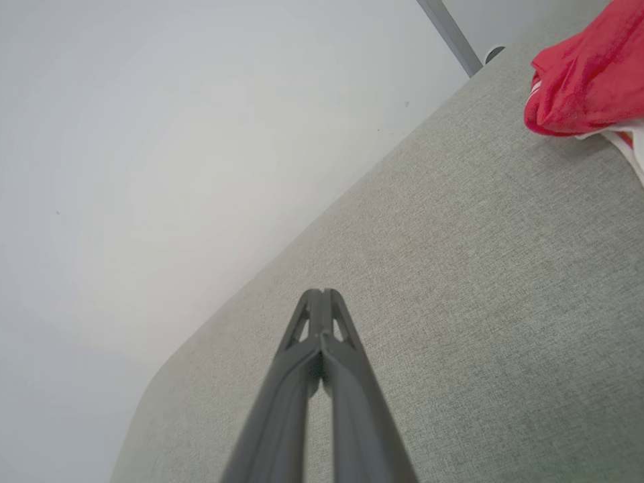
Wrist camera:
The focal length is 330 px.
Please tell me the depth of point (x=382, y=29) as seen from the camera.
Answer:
20 inches
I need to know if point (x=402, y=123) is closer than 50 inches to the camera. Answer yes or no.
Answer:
yes
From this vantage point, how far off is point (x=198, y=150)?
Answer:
24 inches
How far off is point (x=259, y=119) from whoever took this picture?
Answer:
23 inches
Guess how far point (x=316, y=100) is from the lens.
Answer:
23 inches
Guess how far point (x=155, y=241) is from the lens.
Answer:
24 inches
